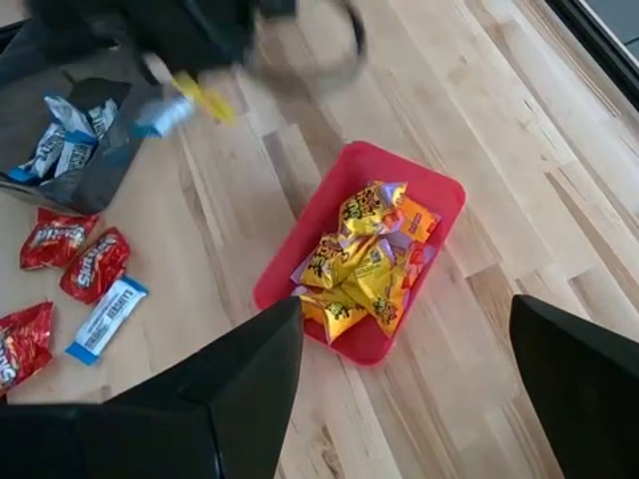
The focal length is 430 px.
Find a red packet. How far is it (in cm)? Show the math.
Position in the image: (95, 268)
Edge pixels: (72, 294), (125, 240)
Size in pixels = sqrt((125 - 72)^2 + (294 - 240)^2) = 76 px
Actual size ≈ 7.3 cm
Distance = focal length * actual size / size in pixels = 430 * 7.3 / 76 = 41.3 cm
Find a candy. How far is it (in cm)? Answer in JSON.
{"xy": [12, 334], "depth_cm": 40.9}
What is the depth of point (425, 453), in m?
0.374
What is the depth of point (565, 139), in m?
0.483
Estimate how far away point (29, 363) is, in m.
0.404
